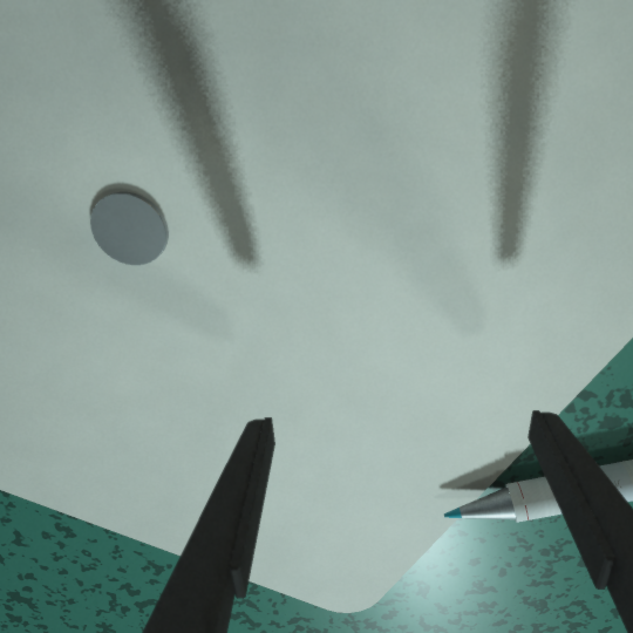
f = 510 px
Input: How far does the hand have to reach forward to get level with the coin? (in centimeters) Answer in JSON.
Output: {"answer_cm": 2.9}
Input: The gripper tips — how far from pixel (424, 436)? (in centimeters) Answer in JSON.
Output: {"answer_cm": 4.2}
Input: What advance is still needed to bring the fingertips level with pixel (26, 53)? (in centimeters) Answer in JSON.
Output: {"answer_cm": 3.2}
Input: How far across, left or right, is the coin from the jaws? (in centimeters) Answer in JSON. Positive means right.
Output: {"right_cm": -6.9}
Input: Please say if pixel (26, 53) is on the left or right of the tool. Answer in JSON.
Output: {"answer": "left"}
